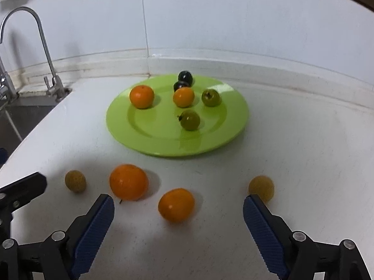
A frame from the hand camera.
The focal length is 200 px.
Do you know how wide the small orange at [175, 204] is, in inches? about 1.3 inches
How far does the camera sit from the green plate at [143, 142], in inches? about 9.5 inches
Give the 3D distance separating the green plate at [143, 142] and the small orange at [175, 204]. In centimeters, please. about 10.3 centimeters
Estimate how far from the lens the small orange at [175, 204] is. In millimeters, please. about 164 millimeters
